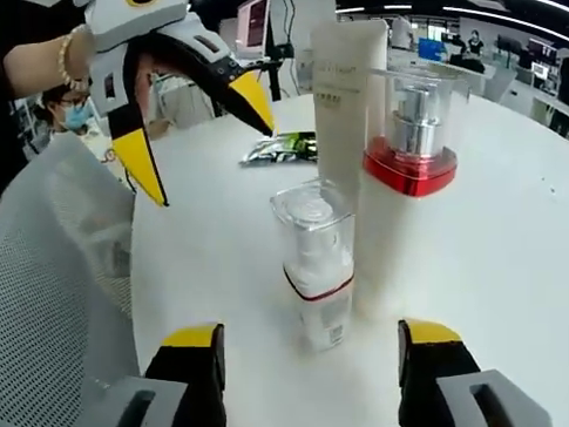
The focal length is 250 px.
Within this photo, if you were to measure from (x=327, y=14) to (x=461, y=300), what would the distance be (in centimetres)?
512.0

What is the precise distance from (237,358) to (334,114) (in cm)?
17.9

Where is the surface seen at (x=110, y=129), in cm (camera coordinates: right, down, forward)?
(-11.2, -5.3, 12.3)

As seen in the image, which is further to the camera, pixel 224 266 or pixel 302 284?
pixel 224 266

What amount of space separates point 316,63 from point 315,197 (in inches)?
3.50

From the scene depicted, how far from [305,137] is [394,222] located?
361mm

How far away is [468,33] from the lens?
113.12 inches

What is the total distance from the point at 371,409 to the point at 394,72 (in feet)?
0.620

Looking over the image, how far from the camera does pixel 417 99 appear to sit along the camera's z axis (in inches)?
3.00

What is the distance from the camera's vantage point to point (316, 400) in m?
0.129

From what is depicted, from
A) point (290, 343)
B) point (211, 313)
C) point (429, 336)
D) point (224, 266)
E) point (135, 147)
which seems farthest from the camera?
point (224, 266)

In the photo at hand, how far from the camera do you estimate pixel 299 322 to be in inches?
7.04

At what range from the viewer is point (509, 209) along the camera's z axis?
0.738 ft

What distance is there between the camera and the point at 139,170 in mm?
126

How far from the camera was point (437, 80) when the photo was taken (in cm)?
6.7

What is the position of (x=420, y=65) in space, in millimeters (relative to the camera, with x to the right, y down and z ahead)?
(1365, -1566, 1953)

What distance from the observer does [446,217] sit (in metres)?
0.237

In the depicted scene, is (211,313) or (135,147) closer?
(135,147)

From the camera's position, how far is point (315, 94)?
0.140 m

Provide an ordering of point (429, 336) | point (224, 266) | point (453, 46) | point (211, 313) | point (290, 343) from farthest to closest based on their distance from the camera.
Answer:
point (453, 46), point (224, 266), point (211, 313), point (290, 343), point (429, 336)

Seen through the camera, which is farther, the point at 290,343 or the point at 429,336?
the point at 290,343

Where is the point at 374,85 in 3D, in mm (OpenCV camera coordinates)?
(41, -62, 101)

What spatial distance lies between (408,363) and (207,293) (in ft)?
0.606
